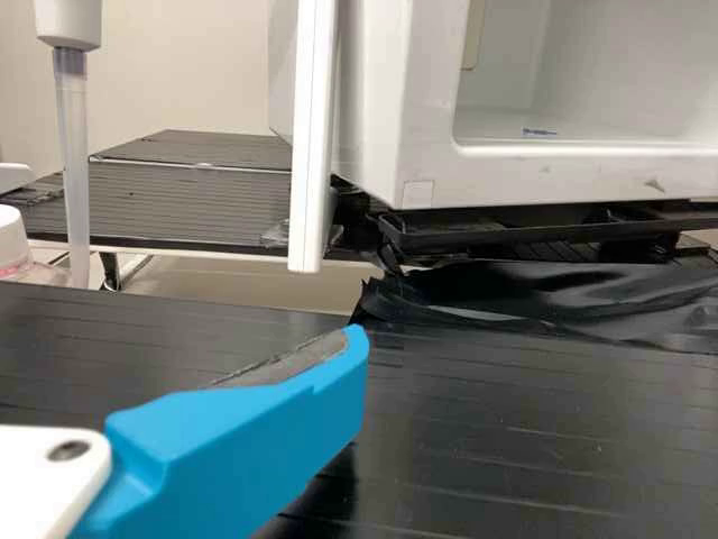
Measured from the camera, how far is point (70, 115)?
11.61 inches

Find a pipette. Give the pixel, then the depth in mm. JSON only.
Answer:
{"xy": [74, 146], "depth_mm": 300}

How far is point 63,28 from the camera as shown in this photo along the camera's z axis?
10.79 inches
